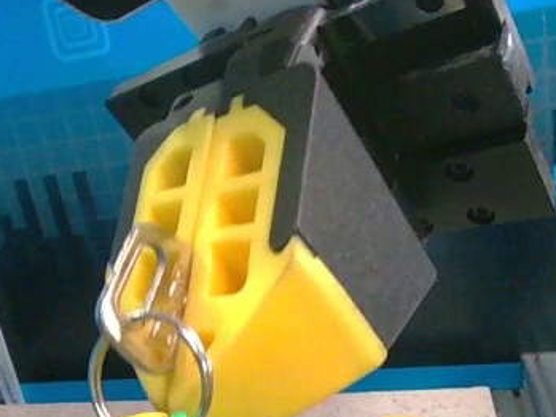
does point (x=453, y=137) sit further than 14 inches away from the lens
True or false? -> False
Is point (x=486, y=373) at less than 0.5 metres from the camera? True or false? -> False
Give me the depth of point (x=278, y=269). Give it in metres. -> Approximately 0.102 metres.
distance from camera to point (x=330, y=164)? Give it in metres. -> I'd estimate 0.115 metres.
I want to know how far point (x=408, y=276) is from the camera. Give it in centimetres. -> About 13.2 centimetres from the camera.
